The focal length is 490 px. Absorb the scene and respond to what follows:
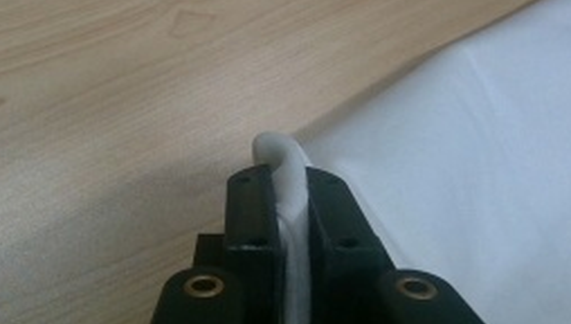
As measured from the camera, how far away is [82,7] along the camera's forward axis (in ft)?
0.56

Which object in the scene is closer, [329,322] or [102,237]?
[329,322]

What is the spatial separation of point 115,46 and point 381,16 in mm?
118

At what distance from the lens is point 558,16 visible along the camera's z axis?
0.26m

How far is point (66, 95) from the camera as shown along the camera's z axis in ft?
0.51

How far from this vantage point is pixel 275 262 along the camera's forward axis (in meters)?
0.08

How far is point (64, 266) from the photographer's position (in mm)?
134

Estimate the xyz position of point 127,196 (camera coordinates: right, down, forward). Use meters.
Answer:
(-0.050, 0.011, 0.149)

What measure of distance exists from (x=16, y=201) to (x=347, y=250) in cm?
10.7

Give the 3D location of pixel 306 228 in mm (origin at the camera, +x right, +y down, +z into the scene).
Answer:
(4, 12, 91)

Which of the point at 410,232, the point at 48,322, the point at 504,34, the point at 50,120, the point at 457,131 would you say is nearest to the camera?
the point at 48,322

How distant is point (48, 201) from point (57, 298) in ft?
0.10

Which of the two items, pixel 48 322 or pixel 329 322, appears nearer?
pixel 329 322

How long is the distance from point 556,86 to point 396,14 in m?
0.08

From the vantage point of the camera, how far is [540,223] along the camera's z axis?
19.7cm

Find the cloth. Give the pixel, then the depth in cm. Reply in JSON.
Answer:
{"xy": [545, 190], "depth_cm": 20.5}

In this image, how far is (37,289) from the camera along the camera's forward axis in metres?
0.13

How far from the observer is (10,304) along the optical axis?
0.411ft
